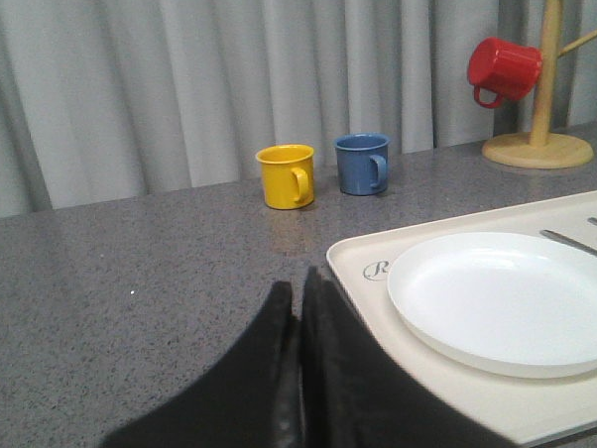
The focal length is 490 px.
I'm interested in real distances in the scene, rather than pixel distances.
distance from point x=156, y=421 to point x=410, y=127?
779 mm.

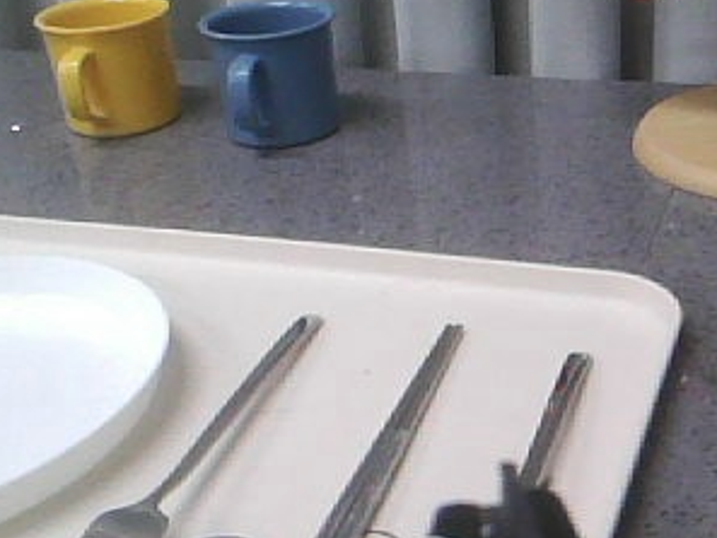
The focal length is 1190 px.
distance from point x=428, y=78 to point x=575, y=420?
393 mm.

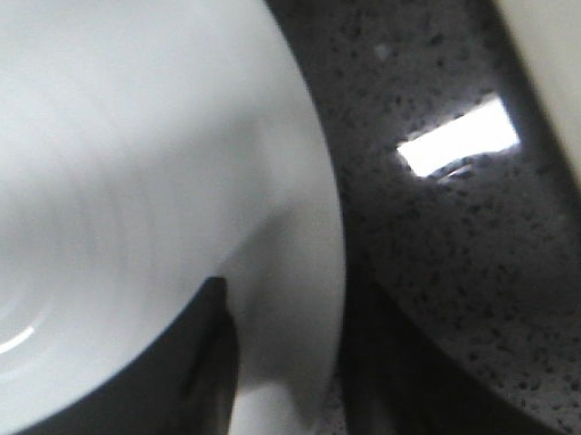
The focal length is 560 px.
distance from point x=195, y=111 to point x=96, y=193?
28 mm.

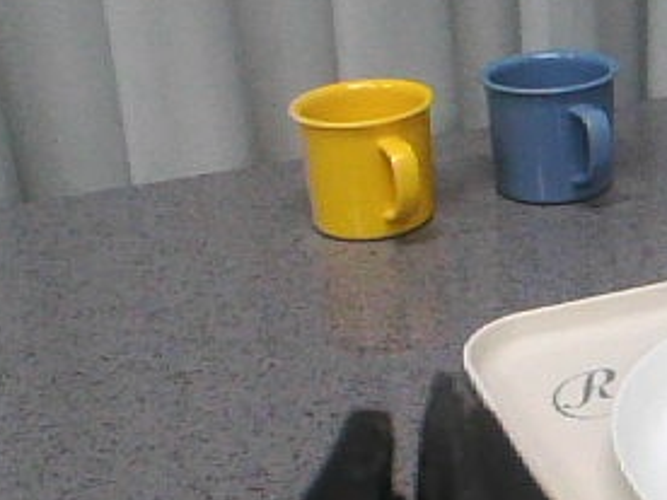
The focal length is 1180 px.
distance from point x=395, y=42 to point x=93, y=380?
324 mm.

